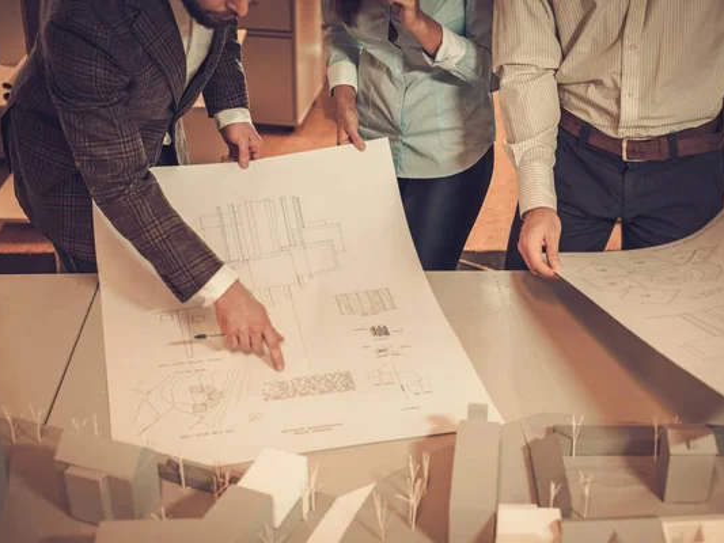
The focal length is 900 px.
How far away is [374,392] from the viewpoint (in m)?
1.11

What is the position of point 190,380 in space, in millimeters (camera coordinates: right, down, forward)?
(-214, 137, 1124)

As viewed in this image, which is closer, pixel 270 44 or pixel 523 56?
pixel 523 56

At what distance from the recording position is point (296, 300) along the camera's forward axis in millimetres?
1295

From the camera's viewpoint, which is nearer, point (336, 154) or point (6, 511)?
point (6, 511)

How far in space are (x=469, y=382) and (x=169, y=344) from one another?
40 centimetres

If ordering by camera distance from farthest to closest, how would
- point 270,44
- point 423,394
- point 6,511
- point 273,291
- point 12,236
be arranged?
point 270,44, point 12,236, point 273,291, point 423,394, point 6,511

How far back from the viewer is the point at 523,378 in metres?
1.14

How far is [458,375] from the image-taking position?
1144mm

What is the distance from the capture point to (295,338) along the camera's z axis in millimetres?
1214

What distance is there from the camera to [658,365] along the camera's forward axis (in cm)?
117

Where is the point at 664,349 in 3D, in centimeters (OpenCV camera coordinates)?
(35, 9, 103)

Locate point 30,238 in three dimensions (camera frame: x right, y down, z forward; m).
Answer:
(-1.06, -0.11, 2.87)

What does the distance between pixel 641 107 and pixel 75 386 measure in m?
0.86

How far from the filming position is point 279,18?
342cm

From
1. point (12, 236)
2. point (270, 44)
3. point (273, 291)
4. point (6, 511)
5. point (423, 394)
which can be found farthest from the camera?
point (270, 44)

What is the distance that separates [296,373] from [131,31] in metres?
0.47

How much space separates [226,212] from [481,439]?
2.02ft

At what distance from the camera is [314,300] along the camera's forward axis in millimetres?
1295

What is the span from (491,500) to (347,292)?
20.3 inches

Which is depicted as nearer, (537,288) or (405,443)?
(405,443)

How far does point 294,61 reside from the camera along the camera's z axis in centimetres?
350

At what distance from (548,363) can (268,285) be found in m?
0.42
